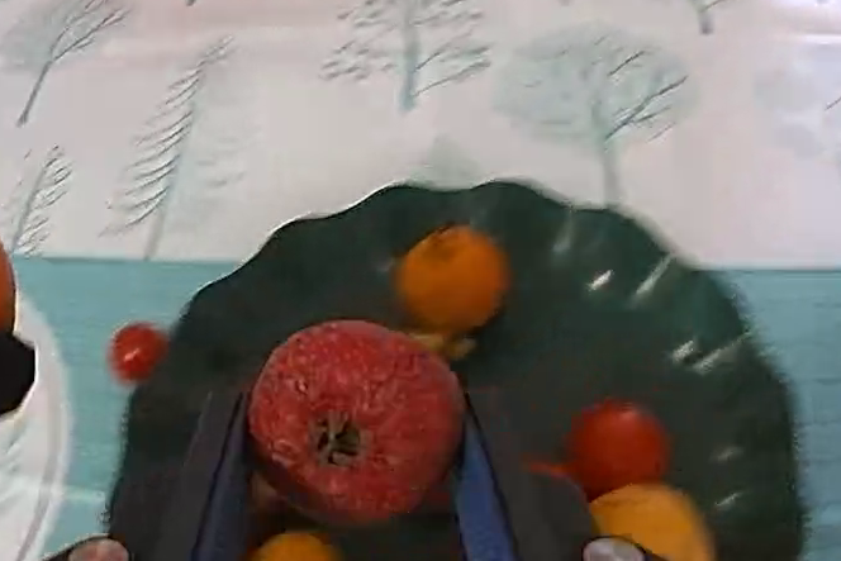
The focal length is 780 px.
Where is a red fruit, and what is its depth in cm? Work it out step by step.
Pixel: (351, 409)
Endpoints: (255, 385), (451, 461)
Apparent span = √((451 - 255)² + (461 - 385)²) = 210 px
Physical span ≈ 3.0 cm
Depth = focal length × physical span / apparent span = 780 × 3.0 / 210 = 11.1 cm
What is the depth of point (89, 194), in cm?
37.8
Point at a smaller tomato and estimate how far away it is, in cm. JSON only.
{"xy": [141, 346], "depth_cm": 29.6}
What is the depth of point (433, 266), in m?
0.277
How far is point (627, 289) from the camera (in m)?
0.278
